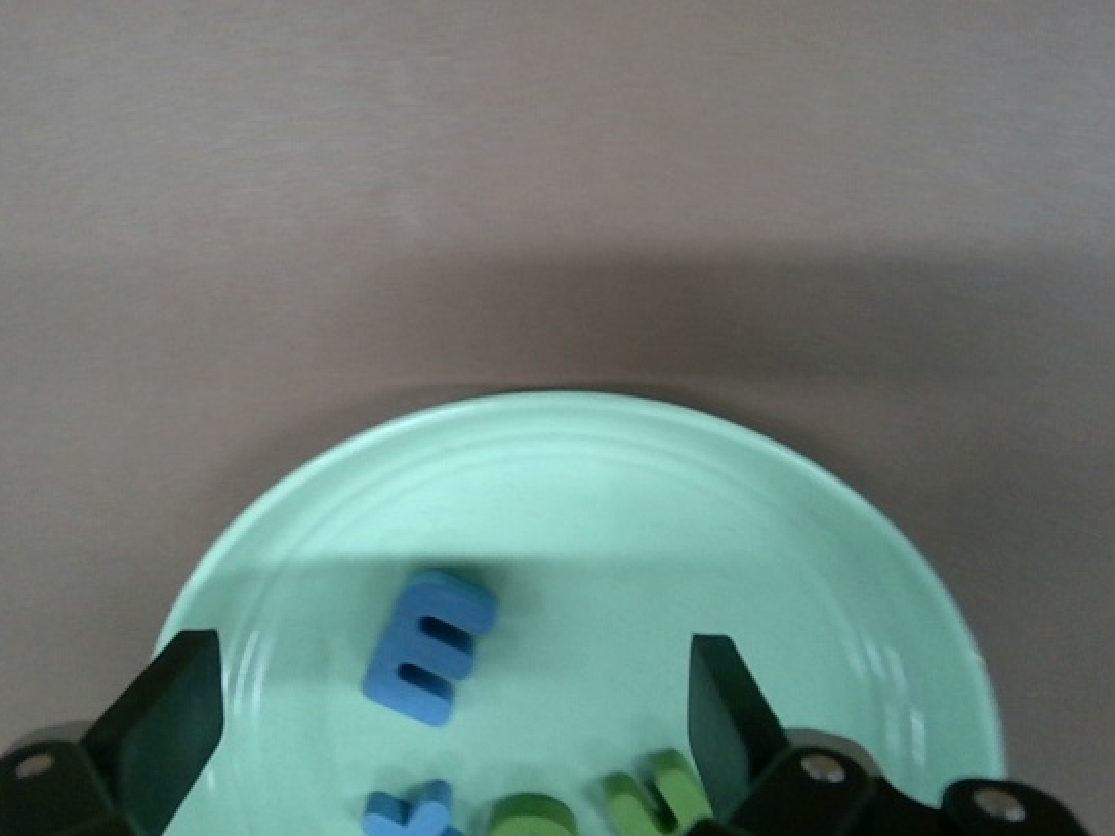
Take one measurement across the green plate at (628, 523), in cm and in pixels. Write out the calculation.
True size ~ 17.6 cm
Opposite edges: (164, 627), (966, 627)
Size in pixels = 966 - 164 = 802 px
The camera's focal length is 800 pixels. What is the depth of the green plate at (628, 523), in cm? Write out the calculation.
Distance from the camera = focal length * true size / size in pixels = 800 * 17.6 / 802 = 17.6 cm
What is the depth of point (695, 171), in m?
0.180
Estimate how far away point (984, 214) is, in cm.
17.9
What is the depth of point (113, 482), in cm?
20.3
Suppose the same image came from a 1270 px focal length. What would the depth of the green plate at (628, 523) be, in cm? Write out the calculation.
Distance from the camera = focal length * true size / size in pixels = 1270 * 17.6 / 802 = 27.9 cm
